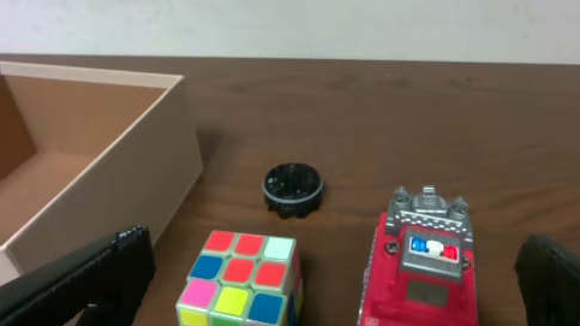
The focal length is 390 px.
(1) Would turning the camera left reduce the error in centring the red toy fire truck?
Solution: No
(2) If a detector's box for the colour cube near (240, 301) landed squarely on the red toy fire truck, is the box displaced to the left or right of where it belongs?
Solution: Right
